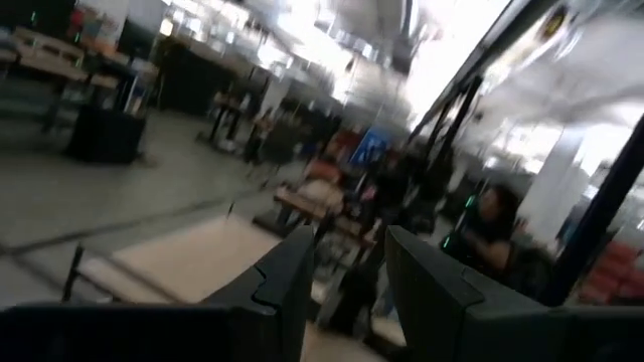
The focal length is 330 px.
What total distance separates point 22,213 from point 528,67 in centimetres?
481.6

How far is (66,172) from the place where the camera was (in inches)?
115.47

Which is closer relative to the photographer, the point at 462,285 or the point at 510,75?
the point at 462,285

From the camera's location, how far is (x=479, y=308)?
5.8 centimetres

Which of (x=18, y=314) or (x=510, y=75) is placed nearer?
(x=18, y=314)

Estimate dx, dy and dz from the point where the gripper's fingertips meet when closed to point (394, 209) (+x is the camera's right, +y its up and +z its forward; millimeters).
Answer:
(124, -30, 506)

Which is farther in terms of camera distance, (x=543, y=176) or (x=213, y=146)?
(x=213, y=146)

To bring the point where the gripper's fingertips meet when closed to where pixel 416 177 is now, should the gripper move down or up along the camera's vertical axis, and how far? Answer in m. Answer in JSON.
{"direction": "up", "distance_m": 0.032}

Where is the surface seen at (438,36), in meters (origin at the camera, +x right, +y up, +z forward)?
(1.380, 1.778, 3.911)

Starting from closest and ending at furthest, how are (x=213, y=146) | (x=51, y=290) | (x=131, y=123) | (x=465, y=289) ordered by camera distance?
(x=465, y=289) < (x=51, y=290) < (x=131, y=123) < (x=213, y=146)

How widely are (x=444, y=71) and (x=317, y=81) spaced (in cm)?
173.8

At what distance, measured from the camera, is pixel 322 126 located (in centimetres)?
474.4

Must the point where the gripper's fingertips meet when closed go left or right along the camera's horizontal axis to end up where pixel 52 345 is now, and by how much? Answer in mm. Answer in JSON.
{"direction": "left", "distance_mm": 39}

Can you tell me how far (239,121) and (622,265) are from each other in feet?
16.22

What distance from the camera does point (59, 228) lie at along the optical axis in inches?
84.43

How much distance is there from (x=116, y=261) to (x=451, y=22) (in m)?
3.96

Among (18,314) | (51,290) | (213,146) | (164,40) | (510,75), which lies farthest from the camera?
(213,146)

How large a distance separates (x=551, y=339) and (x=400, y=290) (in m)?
0.05

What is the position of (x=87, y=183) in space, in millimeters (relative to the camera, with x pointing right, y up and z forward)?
(-2140, 2, 2914)

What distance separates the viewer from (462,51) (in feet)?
12.89

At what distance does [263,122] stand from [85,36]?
91.56 inches

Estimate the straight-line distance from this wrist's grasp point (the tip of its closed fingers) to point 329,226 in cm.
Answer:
169.5

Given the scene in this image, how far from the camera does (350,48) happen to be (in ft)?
14.91

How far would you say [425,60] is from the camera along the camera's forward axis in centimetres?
419.8

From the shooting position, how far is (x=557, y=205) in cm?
386.0

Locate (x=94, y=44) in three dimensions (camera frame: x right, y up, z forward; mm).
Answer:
(-2505, 1516, 3511)

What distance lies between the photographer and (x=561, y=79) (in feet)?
11.62
